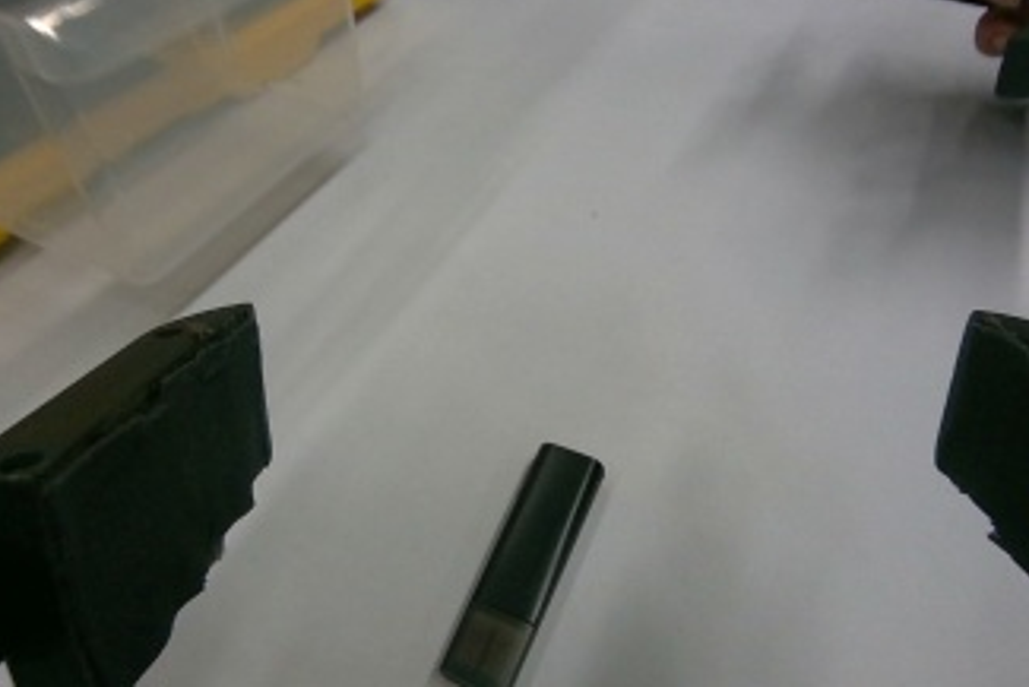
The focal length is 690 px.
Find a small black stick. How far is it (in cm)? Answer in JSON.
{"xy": [527, 580], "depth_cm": 15.7}
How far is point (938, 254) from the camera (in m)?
0.251
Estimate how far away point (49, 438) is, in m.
0.060
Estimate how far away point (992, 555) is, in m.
0.171
